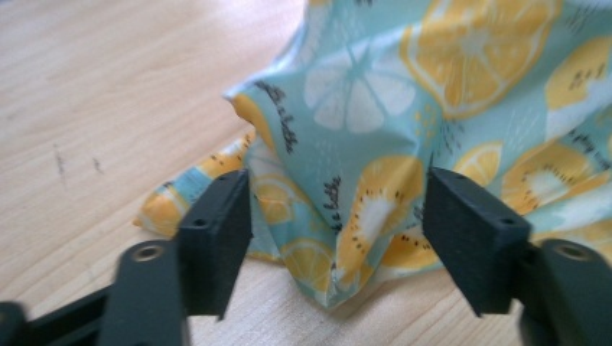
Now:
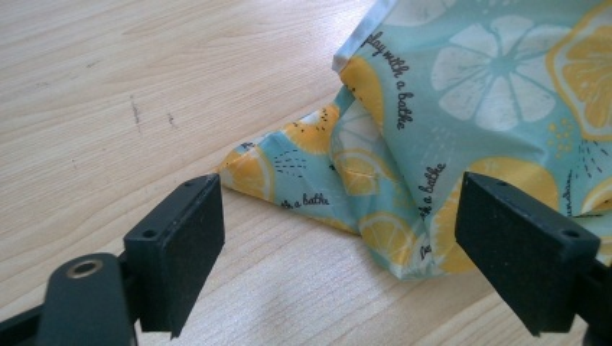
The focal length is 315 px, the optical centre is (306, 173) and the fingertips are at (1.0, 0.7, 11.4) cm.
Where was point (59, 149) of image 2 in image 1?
out of view
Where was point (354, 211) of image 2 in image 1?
[275, 240]
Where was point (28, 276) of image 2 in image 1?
out of view
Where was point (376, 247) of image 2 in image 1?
[298, 276]
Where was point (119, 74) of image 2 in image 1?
[42, 122]
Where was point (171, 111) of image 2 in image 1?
[97, 156]
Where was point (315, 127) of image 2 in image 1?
[236, 157]
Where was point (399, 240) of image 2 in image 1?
[321, 265]
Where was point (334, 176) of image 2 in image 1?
[256, 206]
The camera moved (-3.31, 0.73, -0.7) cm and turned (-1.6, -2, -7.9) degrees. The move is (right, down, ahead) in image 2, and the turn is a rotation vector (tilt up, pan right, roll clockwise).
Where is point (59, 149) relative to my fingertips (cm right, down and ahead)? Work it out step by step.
Match in image 1: out of view, so can't triangulate
Estimated depth ~ 20.0 cm
Right of the camera ~ -15.9 cm
Down from the camera ~ -1.6 cm
Offset = (right, down, depth) - fingertips = (-15.9, -1.6, 20.0) - (1.0, 0.7, 11.4) = (-16.9, -2.3, 8.6) cm
Between the fingers? no
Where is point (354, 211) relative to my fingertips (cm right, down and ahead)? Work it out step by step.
Match in image 1: (275, 240)
Lens distortion: small
Without the rotation = (275, 240) rotated by (1.6, 2, 7.9) degrees = (278, 227)
Shift in x = 278 - 354 = -76 px
Pixels from centre = 278 - 306 = -28 px
Depth = (focal length * move right - pixels from centre * move ahead) / shift = (315 * (-3.31) - (-28) * (-0.7)) / (-76) = (-1042.65 - 19.6) / (-76) = -1062.25 / (-76) = 14.0 cm
Right of the camera = (x - centre x) * depth / focal length = (354 - 306) * 14.0 / 315 = 2.1 cm
Down from the camera = (y - centre y) * depth / focal length = (211 - 173) * 14.0 / 315 = 1.7 cm
Offset = (right, down, depth) - fingertips = (2.1, 1.7, 14.0) - (1.0, 0.7, 11.4) = (1.1, 1.0, 2.6) cm
Between the fingers? no
